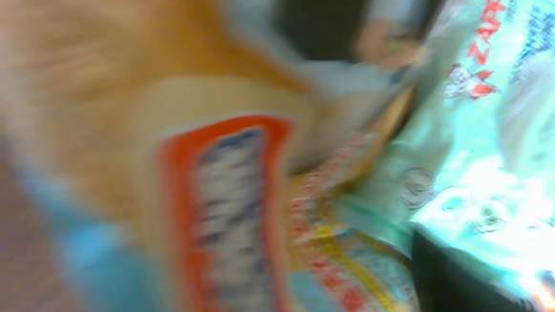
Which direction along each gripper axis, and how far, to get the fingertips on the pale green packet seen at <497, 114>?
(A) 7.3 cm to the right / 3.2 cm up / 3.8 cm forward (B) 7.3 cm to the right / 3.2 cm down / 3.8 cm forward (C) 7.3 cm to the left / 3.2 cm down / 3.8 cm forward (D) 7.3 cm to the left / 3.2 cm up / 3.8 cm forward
(A)
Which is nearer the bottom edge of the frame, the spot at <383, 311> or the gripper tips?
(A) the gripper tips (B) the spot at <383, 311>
(B)
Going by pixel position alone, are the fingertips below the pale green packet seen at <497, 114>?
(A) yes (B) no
(A)
